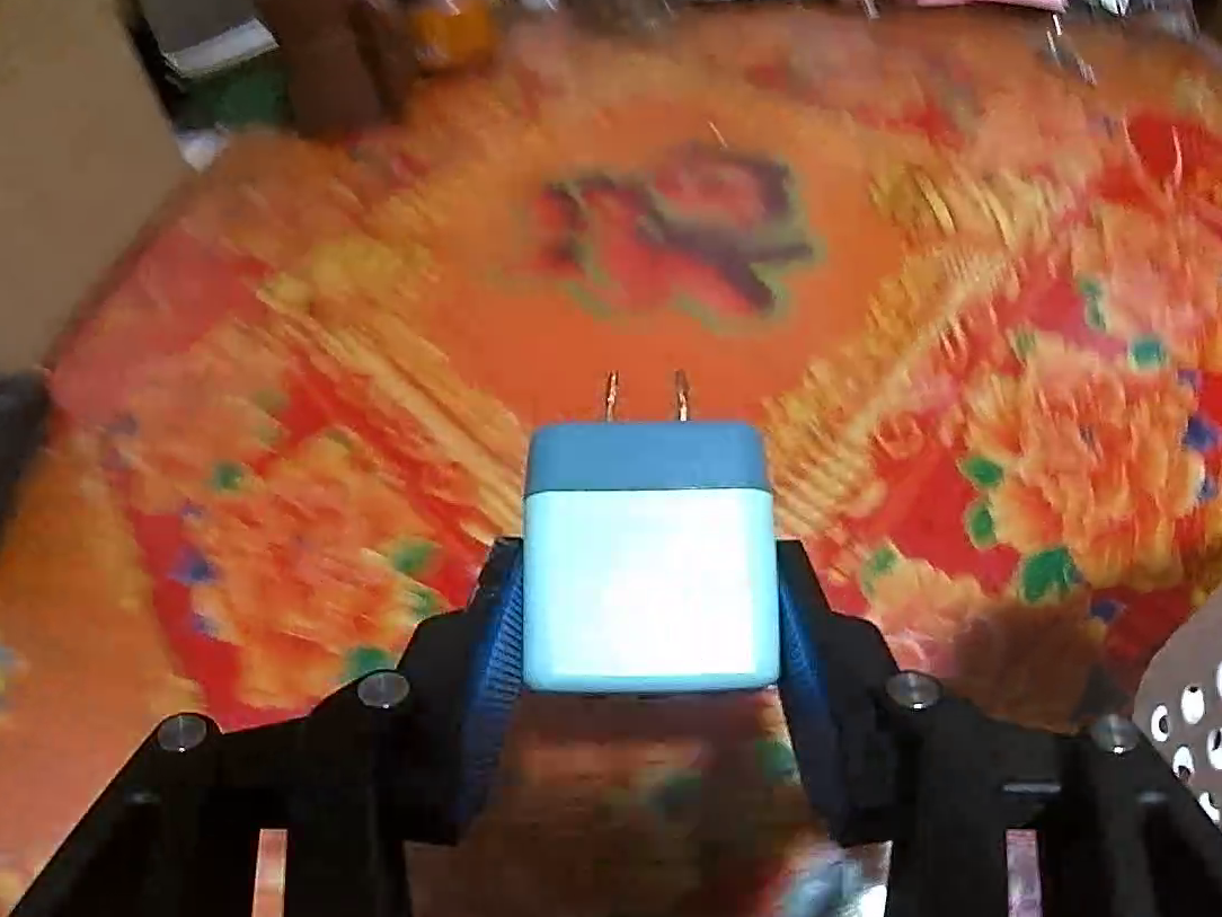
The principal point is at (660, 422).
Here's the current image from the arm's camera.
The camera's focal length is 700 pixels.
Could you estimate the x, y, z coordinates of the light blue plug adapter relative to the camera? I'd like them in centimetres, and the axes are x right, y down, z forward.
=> (0.1, 2.8, 9.9)
